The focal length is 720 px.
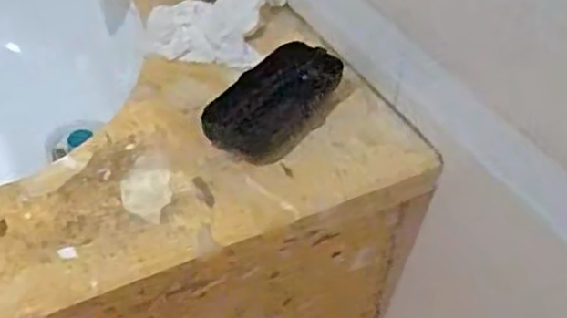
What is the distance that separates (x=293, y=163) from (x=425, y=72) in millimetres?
344

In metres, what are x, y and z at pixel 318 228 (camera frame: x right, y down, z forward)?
(0.022, 0.045, 0.464)

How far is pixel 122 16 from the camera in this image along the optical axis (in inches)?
29.27

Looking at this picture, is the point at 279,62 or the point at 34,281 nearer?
the point at 34,281

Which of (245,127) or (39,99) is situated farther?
(39,99)

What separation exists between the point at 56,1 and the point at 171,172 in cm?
37.8

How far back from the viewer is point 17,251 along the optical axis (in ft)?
1.356

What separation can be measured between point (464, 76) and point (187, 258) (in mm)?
476

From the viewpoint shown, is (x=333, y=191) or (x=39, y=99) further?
(x=39, y=99)

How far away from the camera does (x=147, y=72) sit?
0.544 m

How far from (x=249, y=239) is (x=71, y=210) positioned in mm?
113

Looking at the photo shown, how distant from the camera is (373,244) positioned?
1.815ft

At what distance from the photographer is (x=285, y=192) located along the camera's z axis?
0.456 meters

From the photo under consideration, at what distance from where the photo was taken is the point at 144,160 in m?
0.472

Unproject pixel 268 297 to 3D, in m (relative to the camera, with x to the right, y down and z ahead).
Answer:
(-0.011, 0.103, 0.532)

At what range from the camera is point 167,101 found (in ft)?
1.693

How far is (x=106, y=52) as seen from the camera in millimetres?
749

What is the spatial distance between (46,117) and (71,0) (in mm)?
128

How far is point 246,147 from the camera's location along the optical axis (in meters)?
0.485

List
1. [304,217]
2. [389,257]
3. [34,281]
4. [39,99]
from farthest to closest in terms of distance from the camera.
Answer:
[39,99], [389,257], [304,217], [34,281]

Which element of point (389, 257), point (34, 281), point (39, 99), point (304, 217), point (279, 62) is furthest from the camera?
point (39, 99)

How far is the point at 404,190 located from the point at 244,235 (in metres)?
0.114

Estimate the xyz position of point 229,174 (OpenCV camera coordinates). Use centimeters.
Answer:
(-3.5, 1.0, 46.9)
